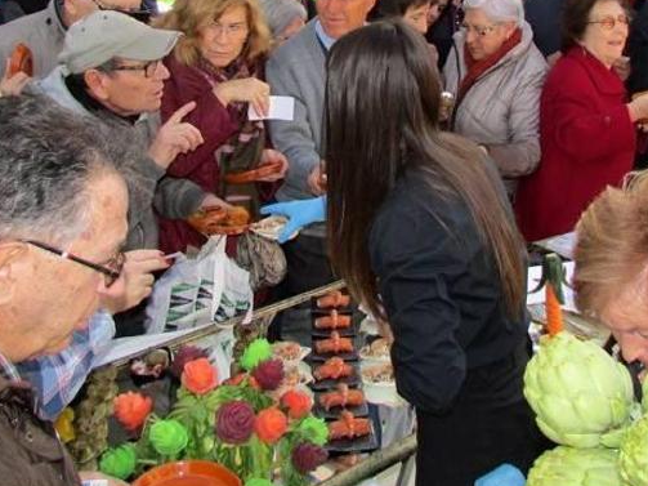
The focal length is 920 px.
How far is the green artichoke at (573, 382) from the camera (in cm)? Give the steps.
Opposite edges: (569, 333), (569, 447)
True size ≈ 11.8 cm
Apparent size = 447 − 333 = 114 px
Distance = focal length × true size / apparent size = 920 × 11.8 / 114 = 95.2 cm
